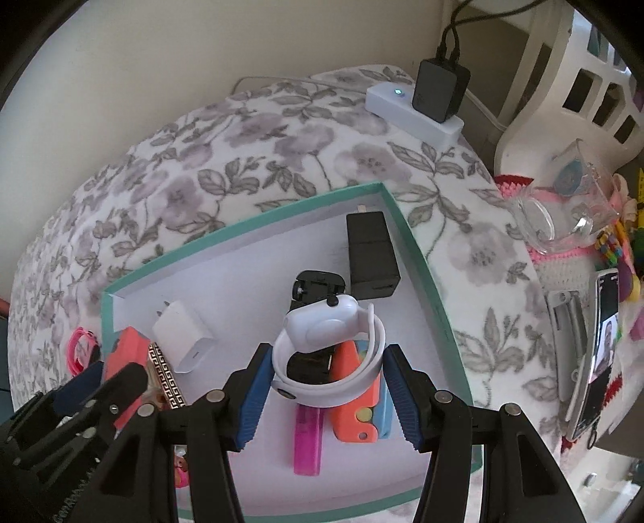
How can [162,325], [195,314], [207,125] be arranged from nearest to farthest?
[162,325] → [195,314] → [207,125]

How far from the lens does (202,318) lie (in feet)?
0.628

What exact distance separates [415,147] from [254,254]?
20.2cm

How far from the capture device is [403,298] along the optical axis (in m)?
0.182

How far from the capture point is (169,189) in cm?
24.1

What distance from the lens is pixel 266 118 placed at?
10.27 inches

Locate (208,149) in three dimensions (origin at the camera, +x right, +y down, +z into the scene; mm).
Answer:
(-150, -169, 255)

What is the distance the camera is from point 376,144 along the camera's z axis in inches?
9.10

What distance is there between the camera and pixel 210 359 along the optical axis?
18.1cm

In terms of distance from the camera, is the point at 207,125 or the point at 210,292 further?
the point at 207,125

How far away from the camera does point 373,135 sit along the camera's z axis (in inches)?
9.29

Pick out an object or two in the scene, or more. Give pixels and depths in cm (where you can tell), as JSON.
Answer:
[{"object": "phone", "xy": [600, 354]}, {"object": "white basket", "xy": [584, 81]}, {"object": "black adapter", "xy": [370, 258], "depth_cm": 15.1}, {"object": "clear cup", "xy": [564, 217]}, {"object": "white smartwatch", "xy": [326, 342], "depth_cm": 12.8}, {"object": "white power strip", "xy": [402, 115], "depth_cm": 22.1}]

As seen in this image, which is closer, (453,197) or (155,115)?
(453,197)

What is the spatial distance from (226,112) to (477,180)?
0.344 metres

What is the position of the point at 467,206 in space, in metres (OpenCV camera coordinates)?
(0.135, -0.074, 0.202)

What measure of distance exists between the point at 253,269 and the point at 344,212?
0.294 ft

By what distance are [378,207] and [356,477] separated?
218mm

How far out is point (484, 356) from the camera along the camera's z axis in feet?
0.536
